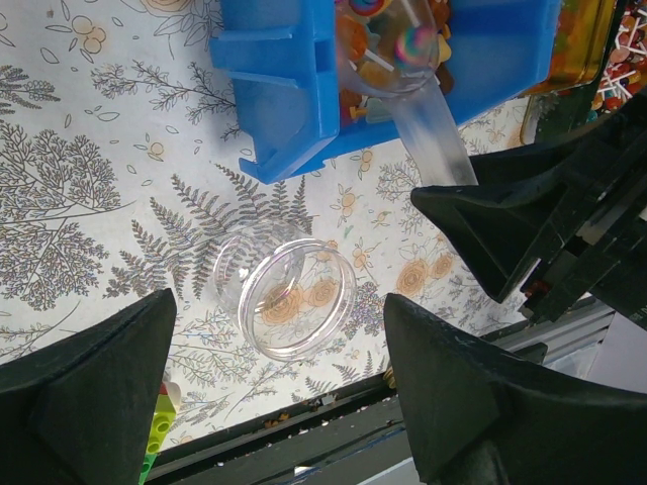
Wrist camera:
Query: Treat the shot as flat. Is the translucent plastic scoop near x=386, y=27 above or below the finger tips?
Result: above
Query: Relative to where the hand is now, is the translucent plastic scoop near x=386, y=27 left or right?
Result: right
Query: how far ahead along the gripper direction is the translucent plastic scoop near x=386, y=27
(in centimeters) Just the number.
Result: 16.3
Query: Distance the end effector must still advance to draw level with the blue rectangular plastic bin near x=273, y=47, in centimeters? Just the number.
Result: 10.0
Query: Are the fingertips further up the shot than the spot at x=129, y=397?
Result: yes
